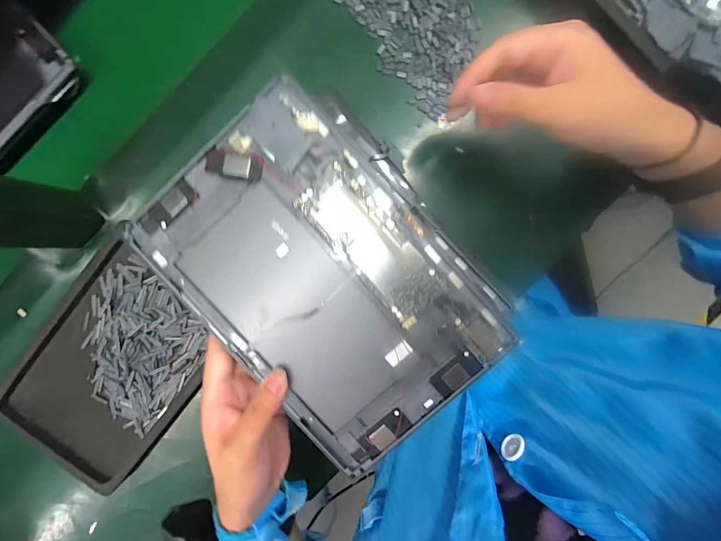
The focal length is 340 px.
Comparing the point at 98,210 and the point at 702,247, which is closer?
the point at 702,247

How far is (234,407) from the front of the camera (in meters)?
0.247

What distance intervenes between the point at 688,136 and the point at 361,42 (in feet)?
0.900

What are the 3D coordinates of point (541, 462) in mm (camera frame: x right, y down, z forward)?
(120, 128, 227)

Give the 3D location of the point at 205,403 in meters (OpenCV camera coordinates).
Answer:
(-0.111, 0.095, 0.245)

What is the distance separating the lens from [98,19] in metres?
0.331

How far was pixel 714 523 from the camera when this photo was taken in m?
0.156

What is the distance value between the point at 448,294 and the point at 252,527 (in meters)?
0.225

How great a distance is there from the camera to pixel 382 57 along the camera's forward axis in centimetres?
33.4

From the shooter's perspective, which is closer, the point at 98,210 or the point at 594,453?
the point at 594,453

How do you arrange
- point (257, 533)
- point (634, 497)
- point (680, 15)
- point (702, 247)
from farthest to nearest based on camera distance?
1. point (680, 15)
2. point (702, 247)
3. point (257, 533)
4. point (634, 497)

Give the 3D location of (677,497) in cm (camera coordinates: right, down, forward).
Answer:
(16.0, 11.4, 17.2)

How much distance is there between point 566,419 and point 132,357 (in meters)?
0.389

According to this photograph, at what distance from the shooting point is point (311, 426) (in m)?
0.261

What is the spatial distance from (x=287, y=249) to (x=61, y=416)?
34.8 cm

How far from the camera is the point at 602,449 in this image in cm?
21.3

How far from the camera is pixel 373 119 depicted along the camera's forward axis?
1.112ft

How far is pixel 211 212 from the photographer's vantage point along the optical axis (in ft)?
0.828

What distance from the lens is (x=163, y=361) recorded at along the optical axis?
345 millimetres

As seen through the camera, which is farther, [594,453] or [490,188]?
[490,188]

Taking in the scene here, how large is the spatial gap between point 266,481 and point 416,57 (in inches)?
15.44

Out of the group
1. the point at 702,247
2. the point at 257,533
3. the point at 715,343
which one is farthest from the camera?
the point at 702,247

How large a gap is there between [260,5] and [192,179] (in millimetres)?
206
